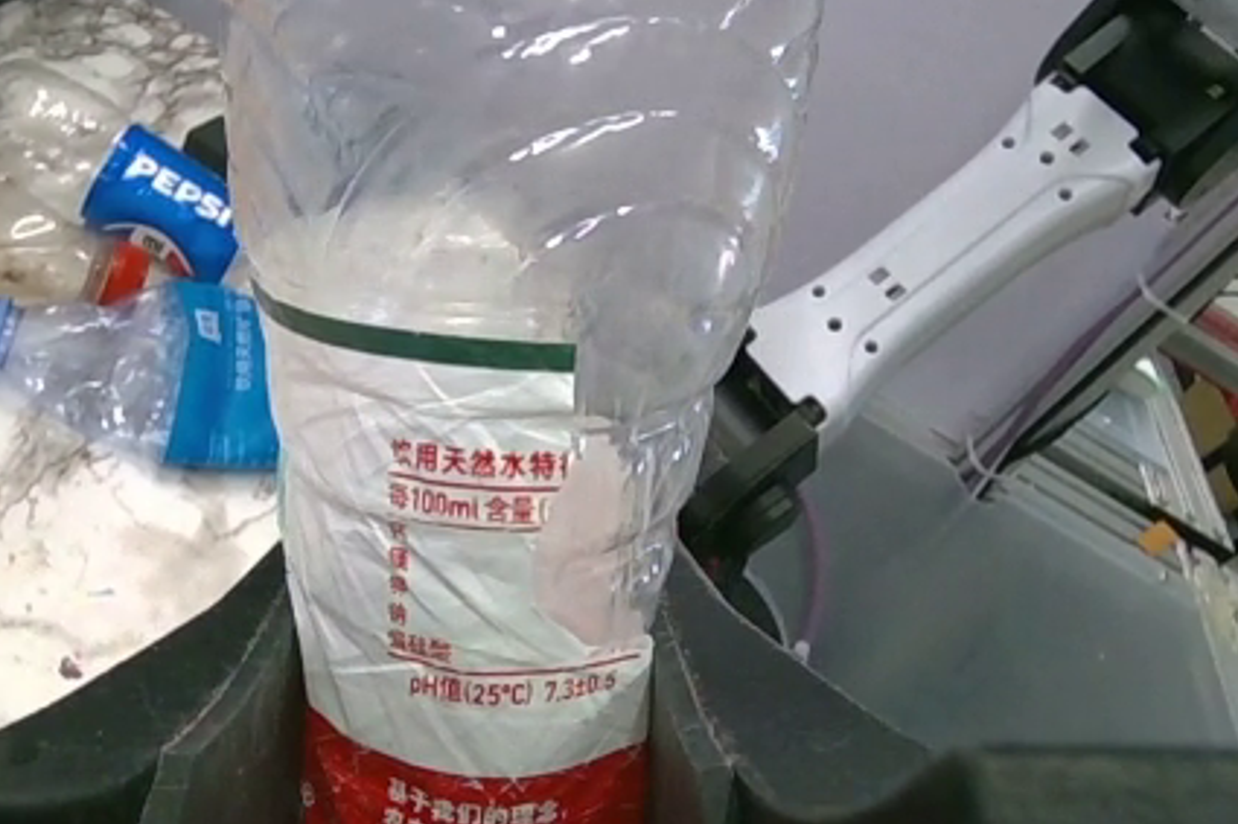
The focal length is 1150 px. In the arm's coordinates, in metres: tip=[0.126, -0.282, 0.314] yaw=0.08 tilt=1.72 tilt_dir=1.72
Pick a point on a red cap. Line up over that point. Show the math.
Red cap: at (129, 266)
Spot straight below the gripper: below the image
Gap right in the image ≈ -0.083 m
Gap up in the image ≈ 0.341 m
Image right, in the arm's axes = (cos(yaw), sin(yaw)) = (cos(0.08), sin(0.08)) = (0.997, 0.080)
Image up, in the arm's axes = (-sin(yaw), cos(yaw)) = (-0.080, 0.997)
Move = gap right * image right + gap up * image up = -0.083 * (0.997, 0.080) + 0.341 * (-0.080, 0.997) = (-0.110, 0.333) m
Target = tip + move = (0.126, -0.282) + (-0.110, 0.333) = (0.016, 0.051) m
Distance to move = sqrt((-0.110)^2 + 0.333^2) = 0.351 m
Lined up to begin with (within 0.02 m)? 0.351 >= 0.02, so no
